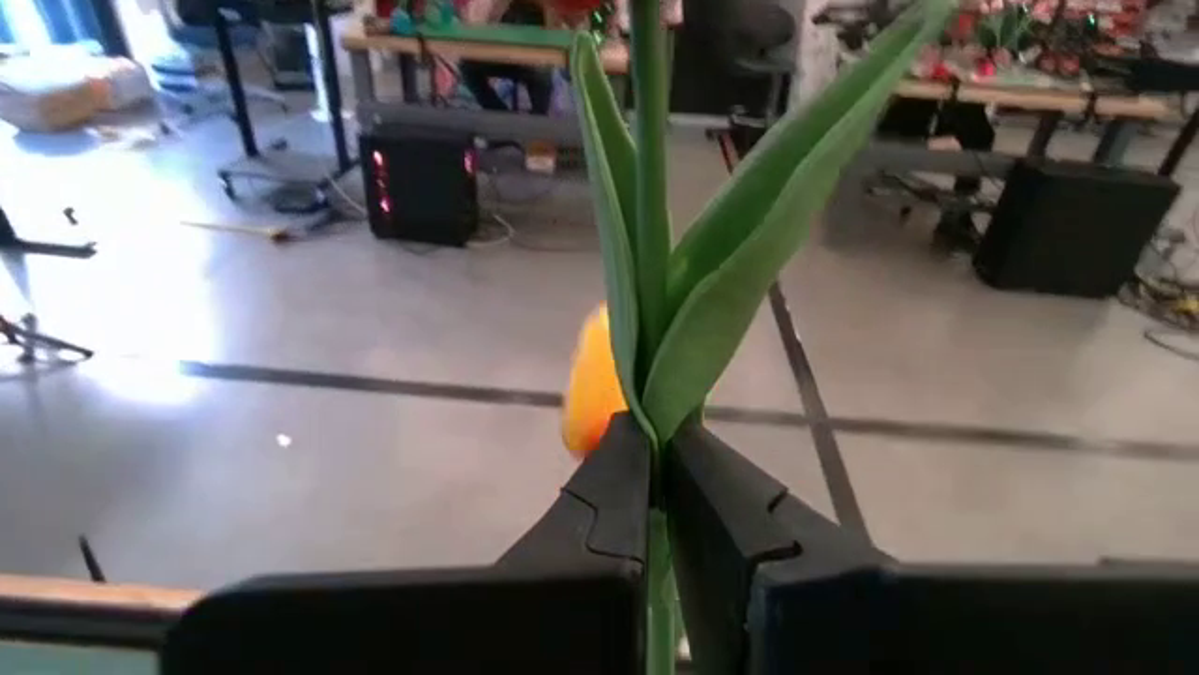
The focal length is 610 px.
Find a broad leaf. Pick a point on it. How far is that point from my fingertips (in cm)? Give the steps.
Where the fingertips would meet: pixel (670, 441), depth ~ 10.9 cm
Broad leaf: pixel (694, 347), depth ~ 10.0 cm
Forward = object depth - fingertip depth = 10.0 - 10.9 = -0.9 cm
Right of the fingertips ~ 0.3 cm
Down from the fingertips ~ -1.7 cm
Distance = sqrt(forward**2 + right**2 + down**2) = sqrt((-0.9)**2 + 0.3**2 + (-1.7)**2) = 1.9 cm
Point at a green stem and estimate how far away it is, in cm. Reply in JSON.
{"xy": [651, 227], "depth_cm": 9.8}
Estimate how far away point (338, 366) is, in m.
2.07
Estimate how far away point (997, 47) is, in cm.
296.1
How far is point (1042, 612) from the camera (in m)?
0.04
